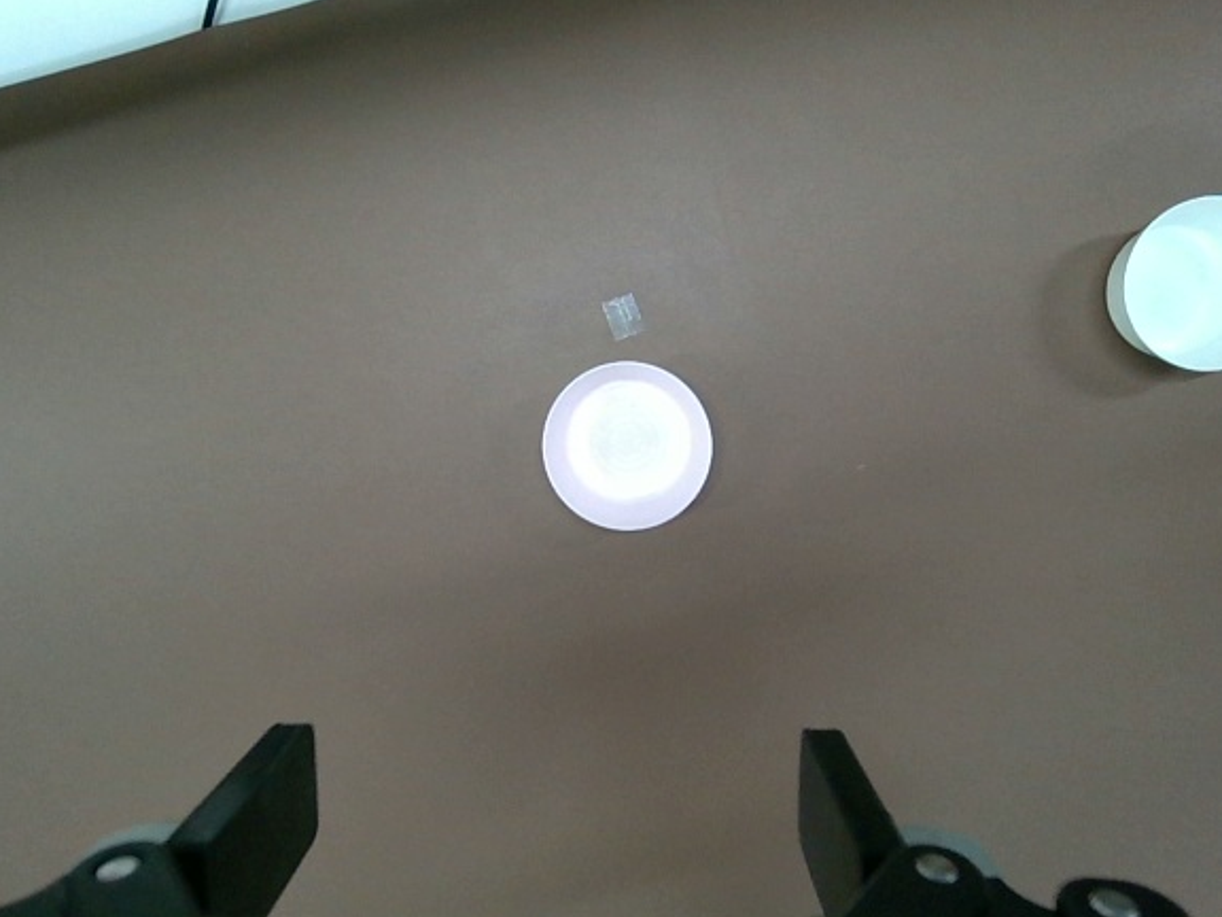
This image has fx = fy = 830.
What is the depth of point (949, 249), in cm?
60.3
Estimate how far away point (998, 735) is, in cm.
62.5
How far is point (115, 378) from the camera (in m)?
0.629
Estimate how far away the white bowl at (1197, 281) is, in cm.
58.9
